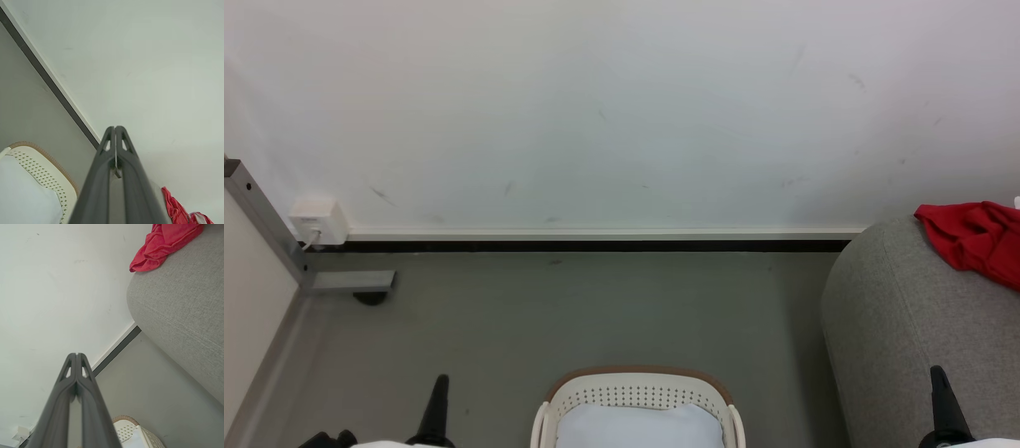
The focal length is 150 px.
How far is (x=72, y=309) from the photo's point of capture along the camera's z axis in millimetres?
641

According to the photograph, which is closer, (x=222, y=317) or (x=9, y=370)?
(x=222, y=317)

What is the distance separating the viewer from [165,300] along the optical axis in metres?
0.29

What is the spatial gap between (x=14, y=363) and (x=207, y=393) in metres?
0.77

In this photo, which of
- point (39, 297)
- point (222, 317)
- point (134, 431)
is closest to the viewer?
point (222, 317)

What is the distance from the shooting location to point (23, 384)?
0.73 metres

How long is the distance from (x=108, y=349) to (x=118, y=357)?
0.08 metres

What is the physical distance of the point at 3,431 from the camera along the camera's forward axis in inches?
33.12

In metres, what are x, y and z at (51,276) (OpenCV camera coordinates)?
(-0.225, -0.225, 0.557)

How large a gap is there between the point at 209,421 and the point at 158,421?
14.3cm

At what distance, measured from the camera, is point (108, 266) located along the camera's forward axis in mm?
616

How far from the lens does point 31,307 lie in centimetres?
57.9

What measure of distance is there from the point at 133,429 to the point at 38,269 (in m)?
0.64

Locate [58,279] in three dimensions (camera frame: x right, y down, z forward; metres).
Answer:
(-0.201, -0.217, 0.571)

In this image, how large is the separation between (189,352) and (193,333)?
0.106 feet

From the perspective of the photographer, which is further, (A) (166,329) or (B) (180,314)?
(A) (166,329)

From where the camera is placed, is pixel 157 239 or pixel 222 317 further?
pixel 157 239

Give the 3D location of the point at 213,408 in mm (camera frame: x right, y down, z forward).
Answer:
(275, 199, 454)

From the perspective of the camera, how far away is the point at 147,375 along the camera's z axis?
649mm

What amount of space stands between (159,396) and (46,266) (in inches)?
24.46

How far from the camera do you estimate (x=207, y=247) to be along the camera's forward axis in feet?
0.83

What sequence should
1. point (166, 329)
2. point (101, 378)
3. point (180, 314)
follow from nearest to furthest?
point (180, 314)
point (166, 329)
point (101, 378)

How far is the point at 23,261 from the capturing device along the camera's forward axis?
19.75 inches
